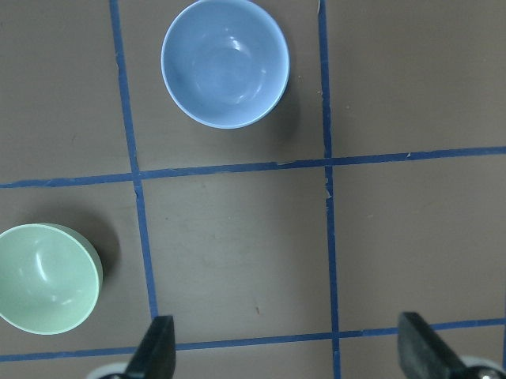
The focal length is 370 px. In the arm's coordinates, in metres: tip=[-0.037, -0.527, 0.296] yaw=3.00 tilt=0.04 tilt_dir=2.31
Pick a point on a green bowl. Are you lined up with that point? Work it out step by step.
Green bowl: at (50, 264)
Spot straight below the gripper: (259, 202)
Offset right in the image ≈ -0.268 m
Offset up in the image ≈ -0.071 m
Image right, in the arm's axes = (cos(yaw), sin(yaw)) = (cos(3.00), sin(3.00)) = (-0.990, 0.141)
Image up, in the arm's axes = (-sin(yaw), cos(yaw)) = (-0.141, -0.990)
Move = offset right × image right + offset up × image up = -0.268 × (-0.990, 0.141) + (-0.071) × (-0.141, -0.990) = (0.275, 0.033) m
Target = tip + move = (-0.037, -0.527) + (0.275, 0.033) = (0.238, -0.494) m
Length of the move = √(0.275² + 0.033²) = 0.277 m
Lined up (within 0.02 m)? 0.277 ≥ 0.02, so no
